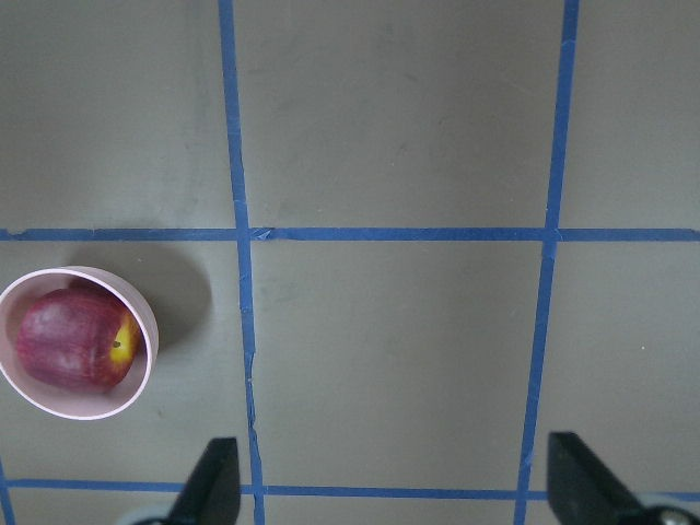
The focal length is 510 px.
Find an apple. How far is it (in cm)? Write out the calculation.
Pixel: (79, 338)
Endpoints: (22, 322), (134, 353)
Apparent span = √((134 - 22)² + (353 - 322)²) = 116 px
True span ≈ 7.9 cm
Distance from the camera = focal length · true span / apparent span = 510 · 7.9 / 116 = 34.7 cm
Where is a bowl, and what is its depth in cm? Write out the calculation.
Pixel: (59, 401)
Endpoints: (79, 266), (79, 419)
Apparent span = 419 - 266 = 153 px
True span ≈ 11.8 cm
Distance from the camera = focal length · true span / apparent span = 510 · 11.8 / 153 = 39.3 cm
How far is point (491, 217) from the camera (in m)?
0.383
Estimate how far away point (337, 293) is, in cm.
40.4
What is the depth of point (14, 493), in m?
0.472
